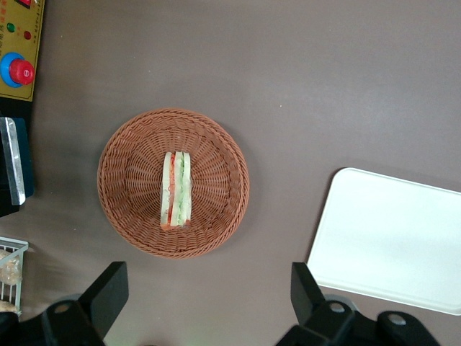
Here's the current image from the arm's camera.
Only counting the approach direction, the sandwich is forward of the fingertip plane by 34 cm.
The sideways correction needed to align the end effector with the sandwich is 9 cm to the left.
